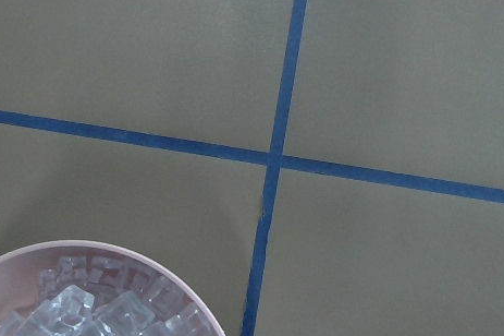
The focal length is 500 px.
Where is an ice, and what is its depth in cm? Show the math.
Position in the image: (163, 296)
Opposite edges: (151, 284), (178, 311)
Apparent size = √((178 - 151)² + (311 - 284)²) = 38 px
Physical size ≈ 2.4 cm
Depth = focal length × physical size / apparent size = 500 × 2.4 / 38 = 31.6 cm
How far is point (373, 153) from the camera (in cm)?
38.2
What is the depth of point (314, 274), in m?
0.377
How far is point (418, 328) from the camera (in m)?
0.370
